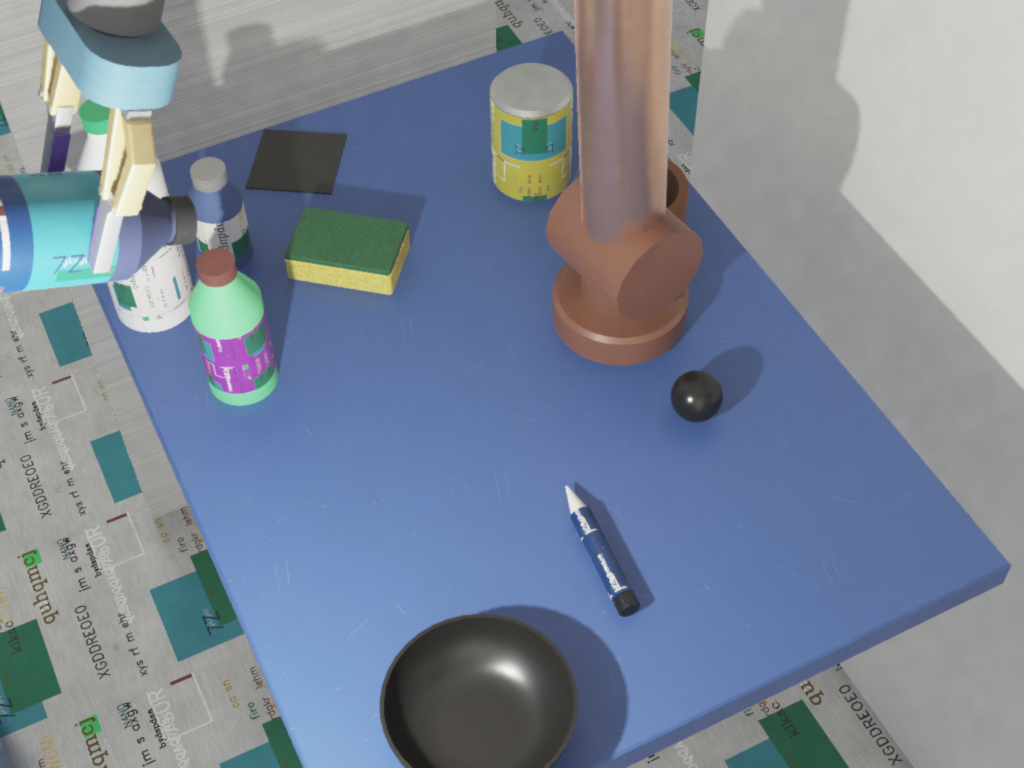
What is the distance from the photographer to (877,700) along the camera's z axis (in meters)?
1.883

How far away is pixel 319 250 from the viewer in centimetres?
129.9

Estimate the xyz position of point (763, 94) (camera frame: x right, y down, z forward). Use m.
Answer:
(0.271, -0.312, 1.589)

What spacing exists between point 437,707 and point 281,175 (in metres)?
0.578

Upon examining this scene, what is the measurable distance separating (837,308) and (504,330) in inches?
19.40

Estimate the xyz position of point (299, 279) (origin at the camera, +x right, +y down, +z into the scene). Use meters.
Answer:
(-0.190, -0.093, 1.316)

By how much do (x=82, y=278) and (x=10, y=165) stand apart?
6.121 ft

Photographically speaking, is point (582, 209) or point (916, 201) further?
point (916, 201)

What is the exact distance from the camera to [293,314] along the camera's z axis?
1.294 metres

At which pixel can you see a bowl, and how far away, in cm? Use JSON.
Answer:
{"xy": [479, 696], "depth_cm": 105.6}

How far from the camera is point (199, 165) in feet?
4.141

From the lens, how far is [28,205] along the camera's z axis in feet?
2.673

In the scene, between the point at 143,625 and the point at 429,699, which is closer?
the point at 429,699

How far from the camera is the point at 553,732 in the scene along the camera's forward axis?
1026mm

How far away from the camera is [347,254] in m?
1.295

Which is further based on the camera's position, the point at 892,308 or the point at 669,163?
the point at 892,308

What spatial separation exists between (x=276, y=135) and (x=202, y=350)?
327 mm

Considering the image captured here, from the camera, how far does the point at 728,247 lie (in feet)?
4.390

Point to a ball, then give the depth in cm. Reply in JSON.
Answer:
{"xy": [696, 396], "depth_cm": 118.2}
